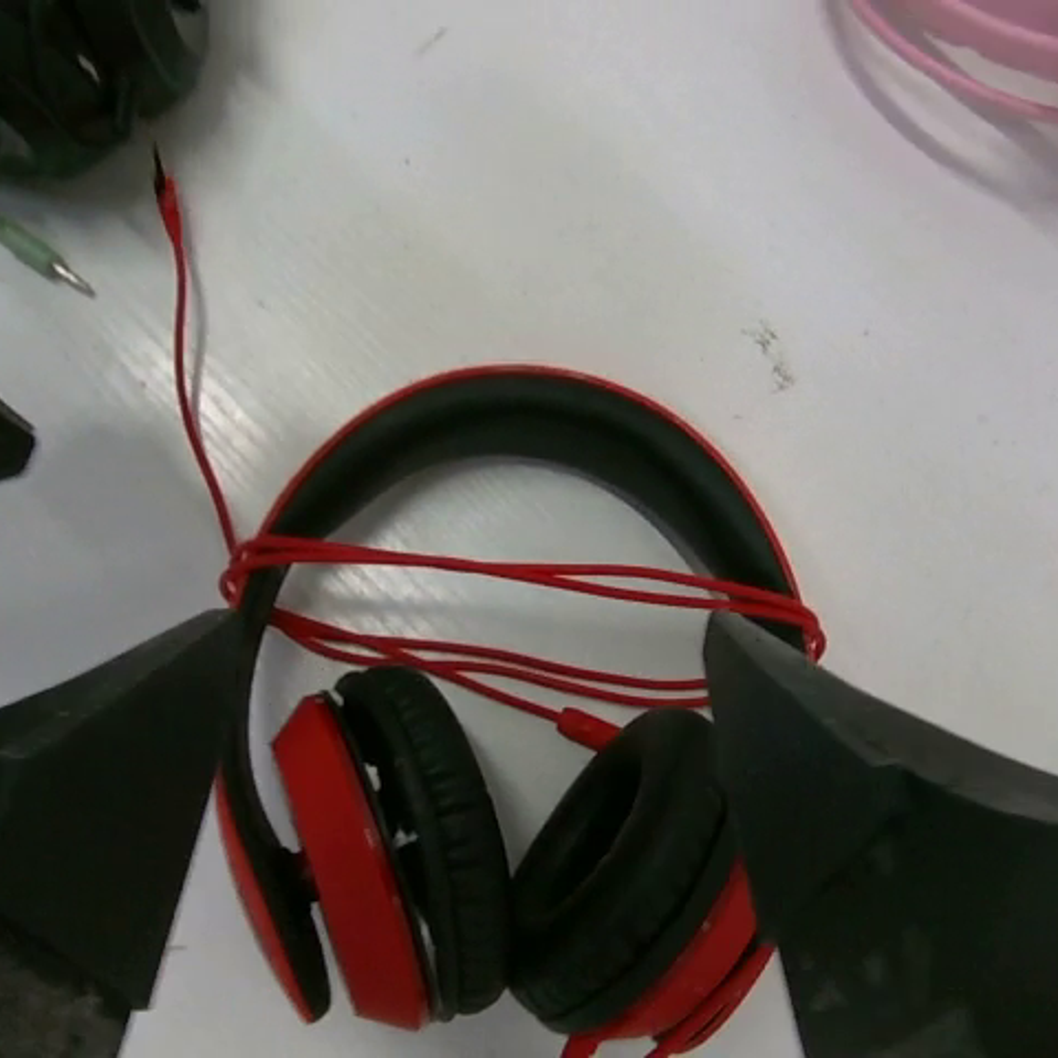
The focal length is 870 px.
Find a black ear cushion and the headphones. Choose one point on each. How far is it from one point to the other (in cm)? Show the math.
Black ear cushion: pixel (406, 732), depth: about 21.2 cm
Headphones: pixel (622, 926), depth: about 19.5 cm
Difference in the image plane: about 6.4 cm
Depth difference = 21.2 - 19.5 = 1.7 cm
Distance = sqrt(difference in the image plane^2 + depth difference^2) = sqrt(6.4^2 + 1.7^2) = 6.6 cm
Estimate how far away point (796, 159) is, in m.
0.33
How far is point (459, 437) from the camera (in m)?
0.27
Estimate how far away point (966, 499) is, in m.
0.30
